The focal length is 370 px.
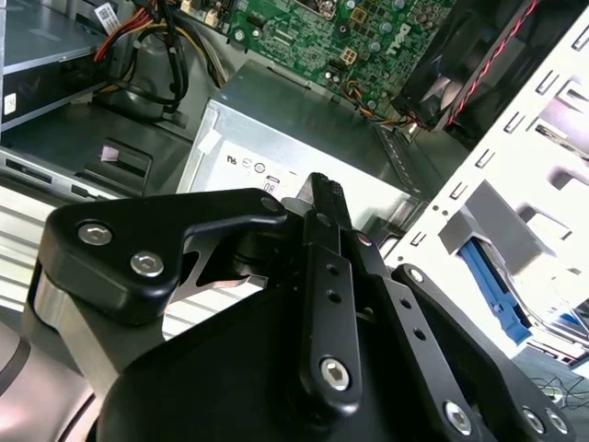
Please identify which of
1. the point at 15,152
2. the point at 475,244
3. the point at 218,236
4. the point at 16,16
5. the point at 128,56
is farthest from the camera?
the point at 475,244

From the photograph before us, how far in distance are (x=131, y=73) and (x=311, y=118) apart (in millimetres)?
180

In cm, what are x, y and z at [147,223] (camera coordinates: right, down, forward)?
(-3.3, 0.1, 8.2)

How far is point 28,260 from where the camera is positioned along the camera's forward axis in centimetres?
25.2

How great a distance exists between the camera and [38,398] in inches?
14.04

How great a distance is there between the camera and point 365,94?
1.078ft

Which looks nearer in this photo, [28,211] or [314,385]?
[314,385]

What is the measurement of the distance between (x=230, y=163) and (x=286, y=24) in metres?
0.157

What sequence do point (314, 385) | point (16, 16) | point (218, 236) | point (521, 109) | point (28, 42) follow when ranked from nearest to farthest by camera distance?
point (314, 385) → point (218, 236) → point (521, 109) → point (28, 42) → point (16, 16)

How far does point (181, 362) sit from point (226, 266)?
0.161 feet

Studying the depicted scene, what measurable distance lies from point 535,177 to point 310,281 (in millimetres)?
389

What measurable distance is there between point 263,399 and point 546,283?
29.2 centimetres

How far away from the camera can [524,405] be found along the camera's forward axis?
7.6 cm

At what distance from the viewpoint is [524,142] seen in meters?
0.358

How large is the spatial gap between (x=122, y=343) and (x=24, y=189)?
0.678 ft

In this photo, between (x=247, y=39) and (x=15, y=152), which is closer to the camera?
(x=15, y=152)

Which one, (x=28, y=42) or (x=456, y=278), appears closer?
(x=28, y=42)

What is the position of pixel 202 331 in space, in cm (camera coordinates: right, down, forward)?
(-1.7, 2.2, 7.0)

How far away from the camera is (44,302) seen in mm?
75

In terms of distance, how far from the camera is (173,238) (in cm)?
8.1

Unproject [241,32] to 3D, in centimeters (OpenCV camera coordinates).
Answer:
(-4.4, -15.7, 30.5)

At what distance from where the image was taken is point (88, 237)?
0.072 meters

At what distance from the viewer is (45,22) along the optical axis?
0.275m
